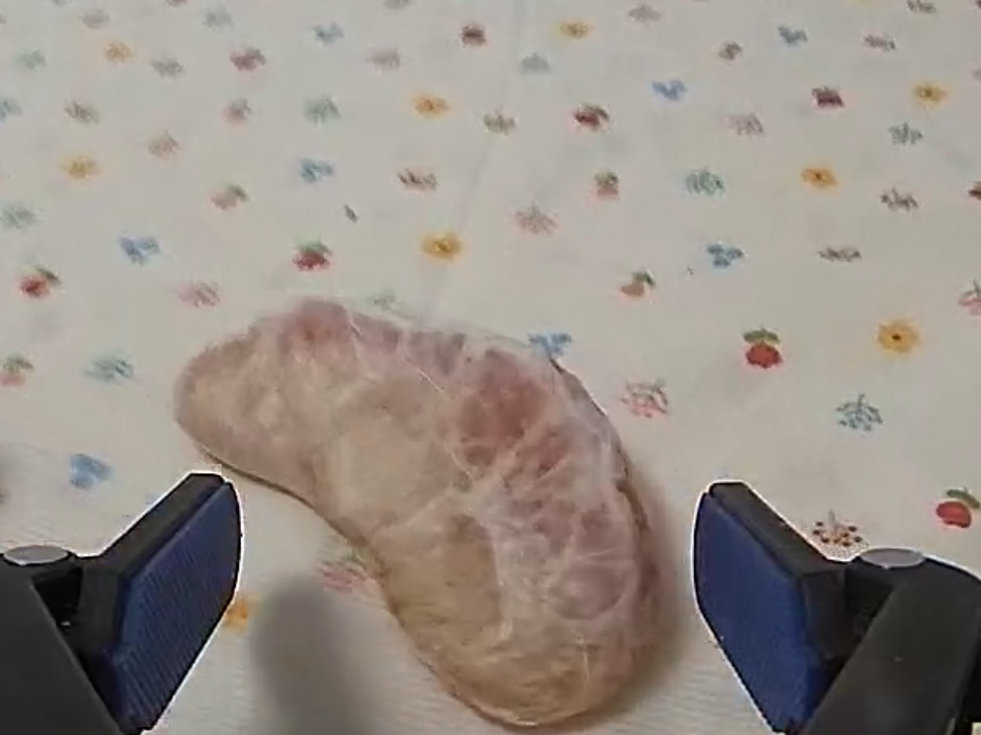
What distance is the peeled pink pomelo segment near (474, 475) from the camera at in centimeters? 17.0 cm
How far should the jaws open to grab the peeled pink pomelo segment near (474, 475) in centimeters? 4.0 cm
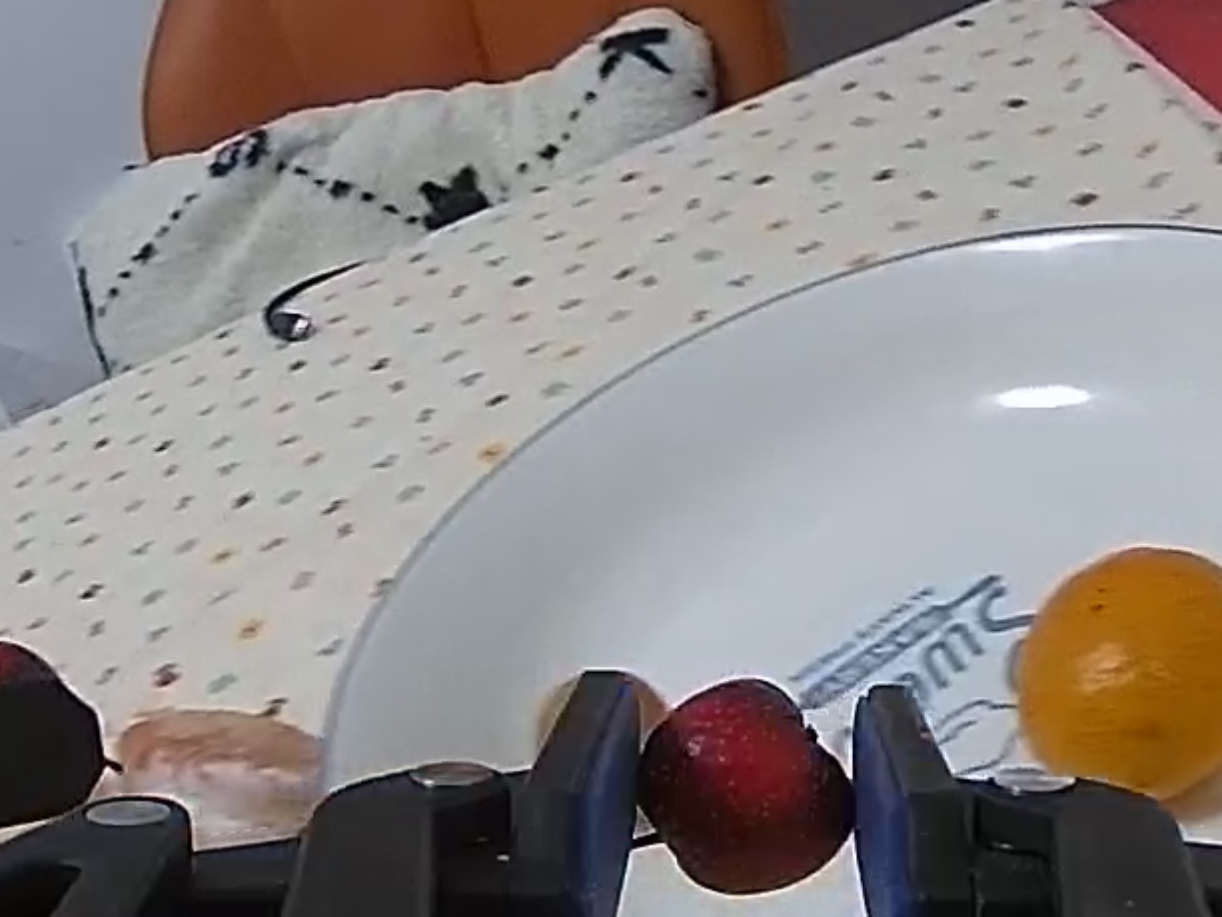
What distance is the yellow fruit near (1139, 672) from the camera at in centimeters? 20.4 cm
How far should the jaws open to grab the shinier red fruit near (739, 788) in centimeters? 1.5 cm
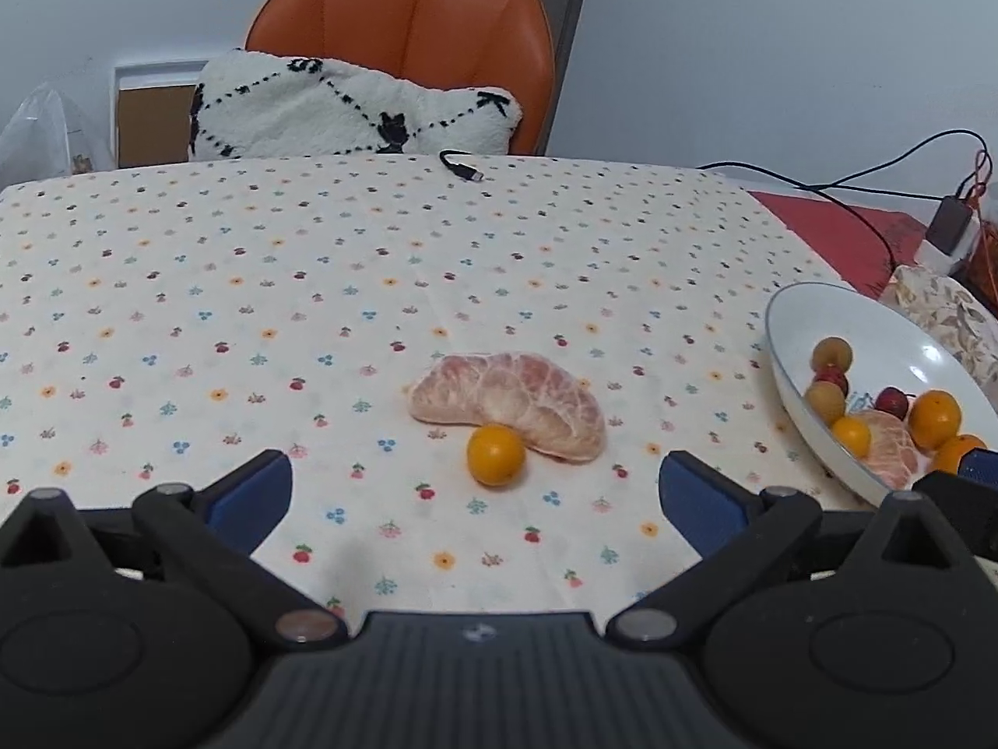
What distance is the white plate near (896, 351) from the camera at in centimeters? 34.0 cm
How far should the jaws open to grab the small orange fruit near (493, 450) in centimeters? 2.3 cm
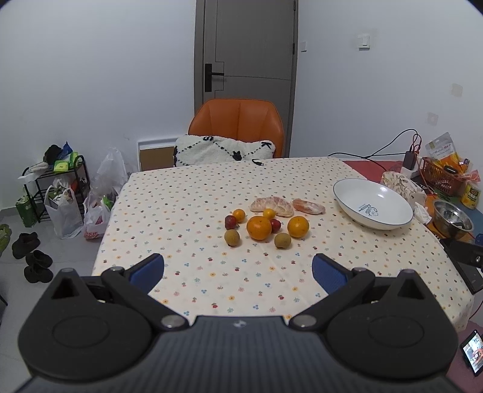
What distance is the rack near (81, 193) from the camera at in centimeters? 150.6 cm
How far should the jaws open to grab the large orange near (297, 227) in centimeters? 3.9 cm
